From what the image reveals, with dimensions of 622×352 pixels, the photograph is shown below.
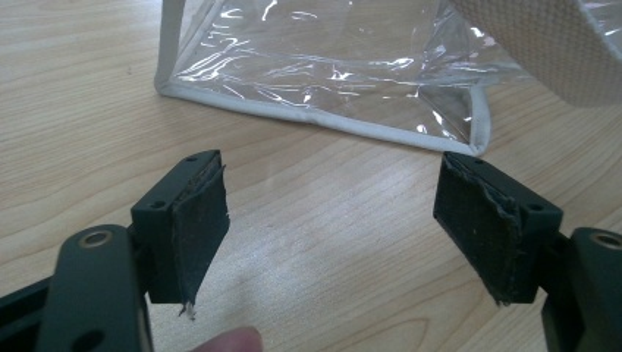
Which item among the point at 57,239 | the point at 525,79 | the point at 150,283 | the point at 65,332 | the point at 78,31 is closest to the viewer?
the point at 65,332

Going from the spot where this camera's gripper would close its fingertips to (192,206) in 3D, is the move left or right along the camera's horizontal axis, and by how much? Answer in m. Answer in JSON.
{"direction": "left", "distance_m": 0.035}

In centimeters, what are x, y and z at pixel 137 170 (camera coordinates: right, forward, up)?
(-9.3, 16.9, 0.3)

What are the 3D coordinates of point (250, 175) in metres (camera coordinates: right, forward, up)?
(-0.034, 0.176, 0.001)

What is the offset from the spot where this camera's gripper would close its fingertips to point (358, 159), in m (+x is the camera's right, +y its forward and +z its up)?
(0.024, 0.082, 0.006)

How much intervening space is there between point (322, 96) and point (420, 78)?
0.08 metres

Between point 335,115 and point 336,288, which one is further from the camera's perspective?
point 335,115

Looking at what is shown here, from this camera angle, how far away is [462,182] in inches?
3.74

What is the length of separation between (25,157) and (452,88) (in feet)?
0.86

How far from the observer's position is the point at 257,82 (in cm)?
20.9

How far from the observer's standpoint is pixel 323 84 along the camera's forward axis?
0.708 feet

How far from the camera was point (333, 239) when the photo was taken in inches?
6.41

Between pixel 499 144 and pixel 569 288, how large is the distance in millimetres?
166

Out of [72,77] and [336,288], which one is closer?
[336,288]

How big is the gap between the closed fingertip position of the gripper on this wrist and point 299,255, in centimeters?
6.6

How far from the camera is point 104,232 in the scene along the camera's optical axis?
0.07 metres

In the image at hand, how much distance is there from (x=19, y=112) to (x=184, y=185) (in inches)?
6.61

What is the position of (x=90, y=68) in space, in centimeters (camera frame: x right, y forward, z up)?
(-14.1, 20.1, 6.9)

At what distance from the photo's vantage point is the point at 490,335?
147mm

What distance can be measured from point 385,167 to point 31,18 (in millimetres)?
260

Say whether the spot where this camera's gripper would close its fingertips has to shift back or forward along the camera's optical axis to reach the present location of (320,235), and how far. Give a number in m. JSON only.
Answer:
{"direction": "forward", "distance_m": 0.056}

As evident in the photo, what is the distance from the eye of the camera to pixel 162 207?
0.240ft

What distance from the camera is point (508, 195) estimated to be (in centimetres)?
7.9

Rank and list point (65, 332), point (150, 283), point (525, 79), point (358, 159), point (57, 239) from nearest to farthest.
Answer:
point (65, 332)
point (150, 283)
point (57, 239)
point (358, 159)
point (525, 79)

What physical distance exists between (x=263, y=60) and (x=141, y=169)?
0.11m

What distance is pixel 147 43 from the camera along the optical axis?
21.9cm

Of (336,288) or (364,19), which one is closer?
(336,288)
